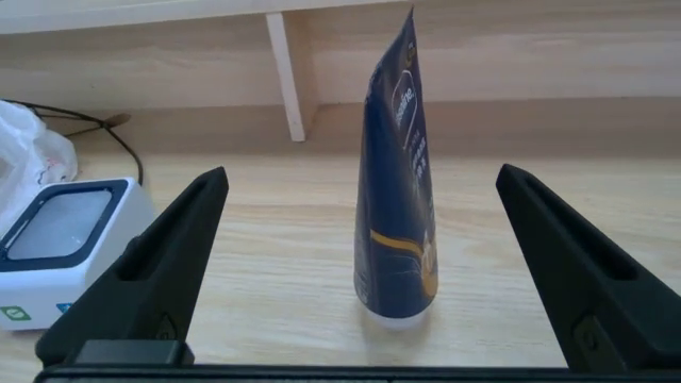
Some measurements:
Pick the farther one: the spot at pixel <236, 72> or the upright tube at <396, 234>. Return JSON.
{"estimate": "spot at pixel <236, 72>"}
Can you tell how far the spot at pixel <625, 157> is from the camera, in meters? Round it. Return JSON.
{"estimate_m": 0.37}
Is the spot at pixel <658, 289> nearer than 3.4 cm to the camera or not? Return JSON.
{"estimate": false}
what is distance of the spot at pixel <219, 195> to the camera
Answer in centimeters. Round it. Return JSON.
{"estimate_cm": 11}
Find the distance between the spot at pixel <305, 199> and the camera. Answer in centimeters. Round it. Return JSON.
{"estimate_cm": 38}
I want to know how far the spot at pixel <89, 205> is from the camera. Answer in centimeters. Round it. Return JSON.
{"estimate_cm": 30}
